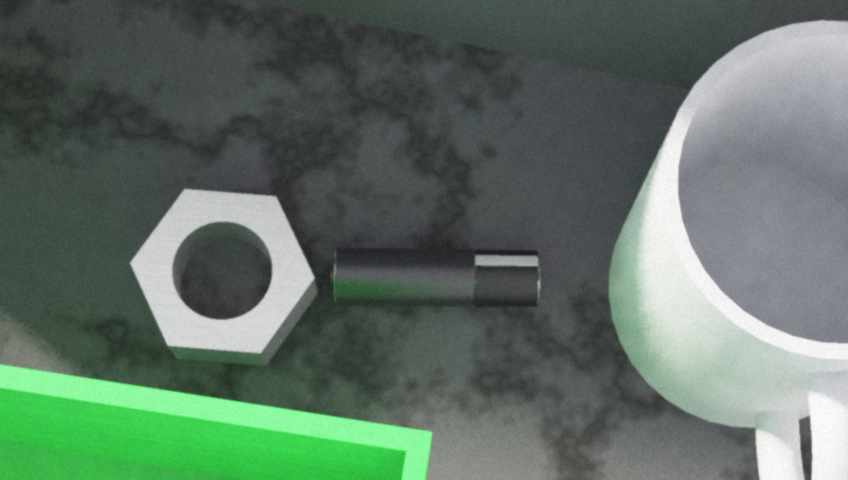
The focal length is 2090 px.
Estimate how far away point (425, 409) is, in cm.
51.5
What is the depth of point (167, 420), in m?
0.41
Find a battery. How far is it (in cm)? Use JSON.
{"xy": [436, 277], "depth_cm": 50.8}
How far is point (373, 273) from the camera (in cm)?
50.8
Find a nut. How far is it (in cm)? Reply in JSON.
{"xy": [203, 228], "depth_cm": 50.7}
